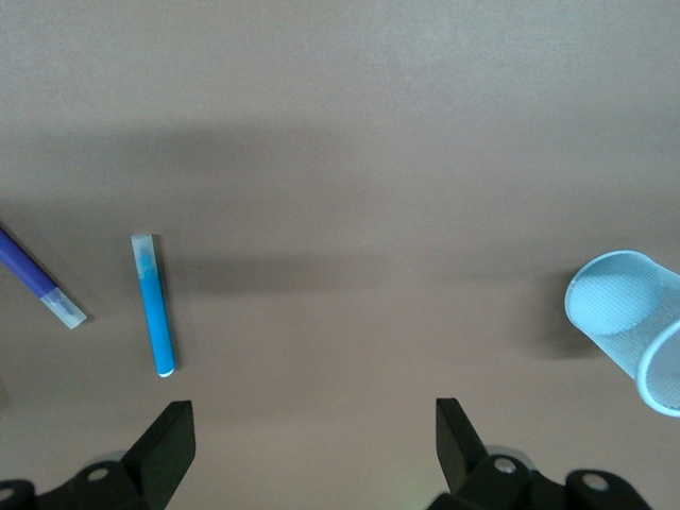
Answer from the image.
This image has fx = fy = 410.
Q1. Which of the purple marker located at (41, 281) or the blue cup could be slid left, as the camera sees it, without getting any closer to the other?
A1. the purple marker

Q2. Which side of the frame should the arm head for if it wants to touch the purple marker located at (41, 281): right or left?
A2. left

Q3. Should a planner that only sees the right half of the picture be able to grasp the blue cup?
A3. yes

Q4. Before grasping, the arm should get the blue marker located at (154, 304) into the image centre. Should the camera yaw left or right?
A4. left

